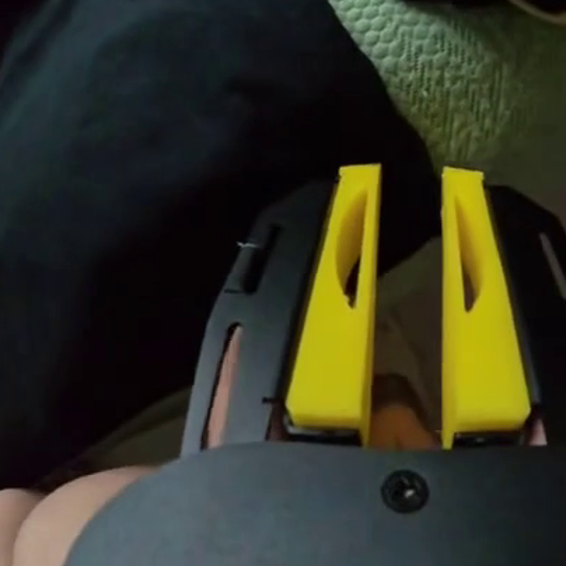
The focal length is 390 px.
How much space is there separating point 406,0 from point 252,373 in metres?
0.159

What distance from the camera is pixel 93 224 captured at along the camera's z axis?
19.6 centimetres

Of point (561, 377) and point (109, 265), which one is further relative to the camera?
point (109, 265)

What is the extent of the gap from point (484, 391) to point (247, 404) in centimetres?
4.3

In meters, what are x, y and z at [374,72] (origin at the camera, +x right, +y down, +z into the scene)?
(0.035, -0.087, 0.144)

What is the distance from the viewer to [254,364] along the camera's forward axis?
0.079 meters

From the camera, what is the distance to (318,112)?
0.498ft

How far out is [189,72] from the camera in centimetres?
17.0

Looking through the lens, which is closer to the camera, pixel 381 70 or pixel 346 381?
pixel 346 381

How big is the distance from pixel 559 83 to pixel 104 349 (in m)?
0.272

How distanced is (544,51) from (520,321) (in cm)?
13.9

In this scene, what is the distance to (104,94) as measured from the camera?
195 mm

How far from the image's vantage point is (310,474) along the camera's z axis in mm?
58

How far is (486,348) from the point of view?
0.227 feet

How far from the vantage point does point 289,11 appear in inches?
5.86

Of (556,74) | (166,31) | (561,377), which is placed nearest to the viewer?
(561,377)

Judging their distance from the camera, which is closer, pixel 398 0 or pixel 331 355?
pixel 331 355

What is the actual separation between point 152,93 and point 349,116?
10.1cm

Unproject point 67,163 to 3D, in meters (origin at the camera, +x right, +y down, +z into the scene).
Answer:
(-0.124, -0.058, 0.204)

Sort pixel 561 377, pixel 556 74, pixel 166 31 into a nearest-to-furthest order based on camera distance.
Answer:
1. pixel 561 377
2. pixel 556 74
3. pixel 166 31

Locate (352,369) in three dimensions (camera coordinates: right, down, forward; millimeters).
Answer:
(12, 16, 74)

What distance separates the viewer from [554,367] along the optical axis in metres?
0.062
